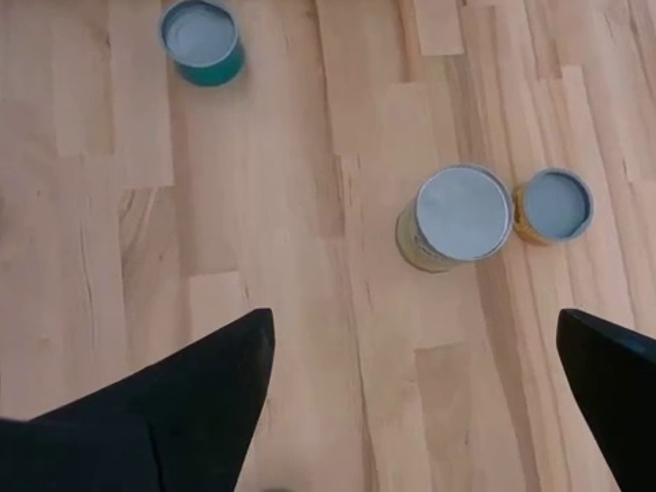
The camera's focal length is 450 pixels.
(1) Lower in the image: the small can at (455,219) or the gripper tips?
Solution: The gripper tips.
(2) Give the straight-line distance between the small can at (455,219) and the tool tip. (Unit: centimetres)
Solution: 20.3
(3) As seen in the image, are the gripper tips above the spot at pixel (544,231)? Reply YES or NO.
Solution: NO.
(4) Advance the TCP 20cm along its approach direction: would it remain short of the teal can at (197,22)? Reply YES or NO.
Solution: YES.
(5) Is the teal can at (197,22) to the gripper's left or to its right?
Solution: left
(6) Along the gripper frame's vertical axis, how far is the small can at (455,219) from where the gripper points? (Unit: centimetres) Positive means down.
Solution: 3.1
